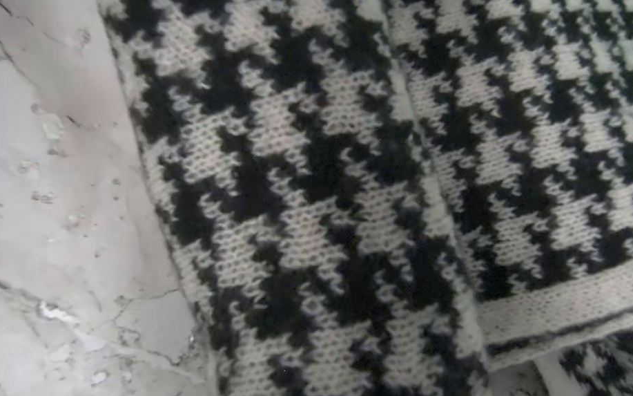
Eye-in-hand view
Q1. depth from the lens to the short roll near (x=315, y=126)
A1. The camera is 0.119 m from the short roll near (x=315, y=126).

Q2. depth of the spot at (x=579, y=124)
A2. The camera is 0.177 m from the spot at (x=579, y=124).

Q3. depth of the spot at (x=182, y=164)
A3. The camera is 0.118 m from the spot at (x=182, y=164).

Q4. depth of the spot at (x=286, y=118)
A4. The camera is 0.118 m from the spot at (x=286, y=118).

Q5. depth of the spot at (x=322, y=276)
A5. The camera is 0.114 m from the spot at (x=322, y=276).

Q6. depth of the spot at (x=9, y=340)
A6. The camera is 0.144 m from the spot at (x=9, y=340).

